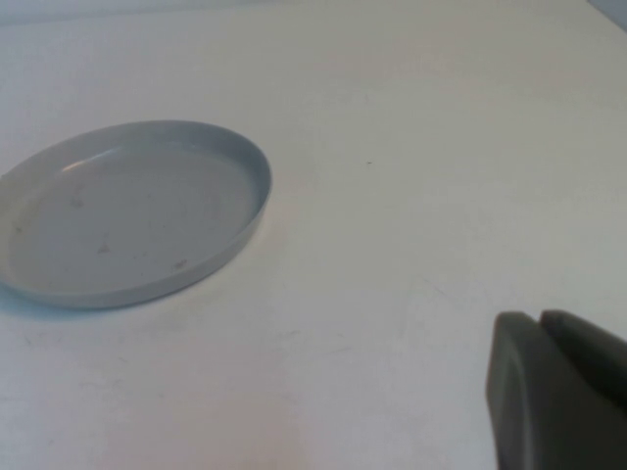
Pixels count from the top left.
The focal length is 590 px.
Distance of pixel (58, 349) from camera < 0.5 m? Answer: yes
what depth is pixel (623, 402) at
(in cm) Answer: The depth is 8.5 cm.
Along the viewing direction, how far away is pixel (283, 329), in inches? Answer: Depth: 12.4 in.
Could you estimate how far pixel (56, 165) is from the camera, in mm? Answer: Depth: 430 mm.
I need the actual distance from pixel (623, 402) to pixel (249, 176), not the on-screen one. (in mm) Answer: About 349 mm, straight-line.
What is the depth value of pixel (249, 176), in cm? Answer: Looks like 41.5 cm.
